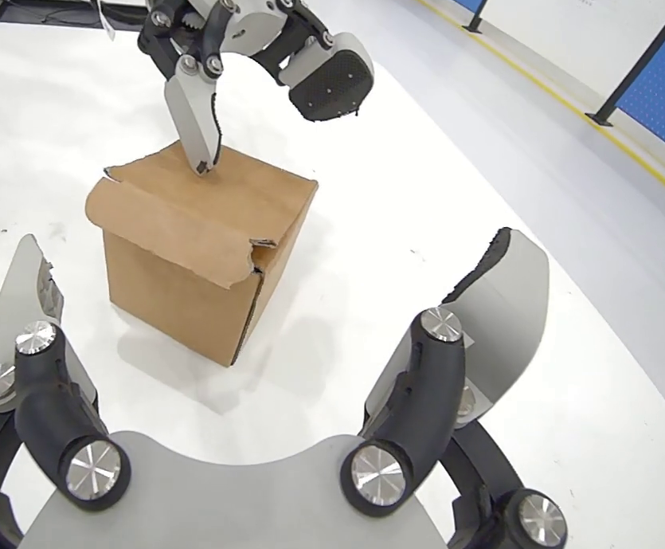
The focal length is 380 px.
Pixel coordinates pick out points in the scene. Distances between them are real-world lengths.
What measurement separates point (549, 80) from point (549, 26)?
1.216 feet

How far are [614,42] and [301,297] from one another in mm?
3139

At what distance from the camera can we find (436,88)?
2278 mm

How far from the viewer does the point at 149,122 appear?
316mm

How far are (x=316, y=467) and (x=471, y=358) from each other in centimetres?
3.9

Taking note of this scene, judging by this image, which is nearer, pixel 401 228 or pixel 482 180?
pixel 401 228

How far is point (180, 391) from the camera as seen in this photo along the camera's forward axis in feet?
0.655

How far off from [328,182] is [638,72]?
296.1 centimetres

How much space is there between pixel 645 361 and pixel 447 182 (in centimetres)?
139.2

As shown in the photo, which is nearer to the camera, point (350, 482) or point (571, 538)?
point (350, 482)

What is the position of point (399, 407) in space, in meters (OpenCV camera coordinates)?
(0.010, 0.023, 0.074)

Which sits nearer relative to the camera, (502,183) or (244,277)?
(244,277)

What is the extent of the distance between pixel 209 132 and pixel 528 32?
3464mm

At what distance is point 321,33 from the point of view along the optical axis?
207 mm

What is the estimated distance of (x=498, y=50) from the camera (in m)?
3.026

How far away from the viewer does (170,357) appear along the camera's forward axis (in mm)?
207

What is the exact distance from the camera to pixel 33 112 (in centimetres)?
27.6

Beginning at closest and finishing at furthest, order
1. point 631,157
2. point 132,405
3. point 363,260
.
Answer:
point 132,405 < point 363,260 < point 631,157

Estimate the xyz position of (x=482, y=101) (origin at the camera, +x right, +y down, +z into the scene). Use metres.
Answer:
(0.876, -1.016, 2.334)

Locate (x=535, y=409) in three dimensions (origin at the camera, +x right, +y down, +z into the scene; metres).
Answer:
(0.120, 0.083, 0.271)

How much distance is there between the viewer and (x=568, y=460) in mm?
257

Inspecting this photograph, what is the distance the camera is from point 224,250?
148 mm

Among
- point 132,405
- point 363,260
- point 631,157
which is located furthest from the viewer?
point 631,157
